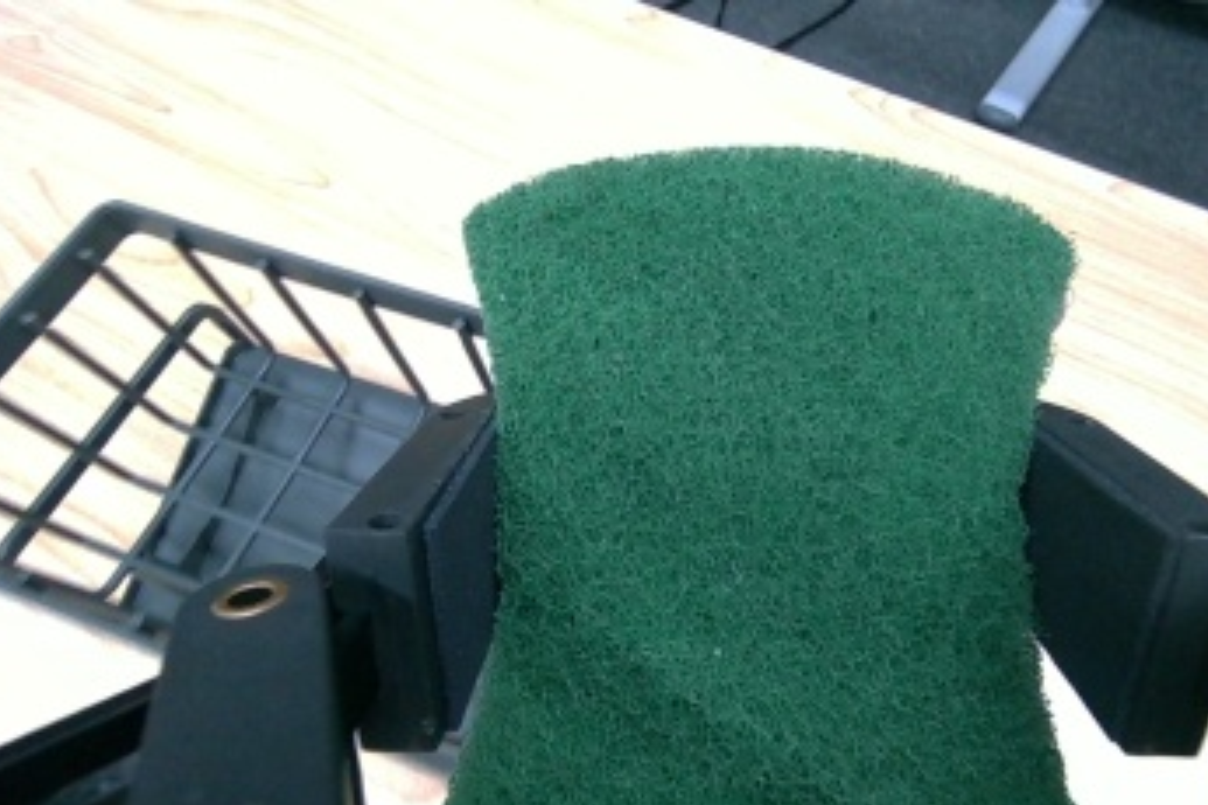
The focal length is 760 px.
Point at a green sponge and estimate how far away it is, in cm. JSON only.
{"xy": [772, 309], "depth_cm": 8.3}
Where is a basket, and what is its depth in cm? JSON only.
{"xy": [281, 358], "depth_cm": 24.4}
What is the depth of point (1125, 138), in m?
1.251
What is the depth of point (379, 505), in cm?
7.1
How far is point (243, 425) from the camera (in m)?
0.233
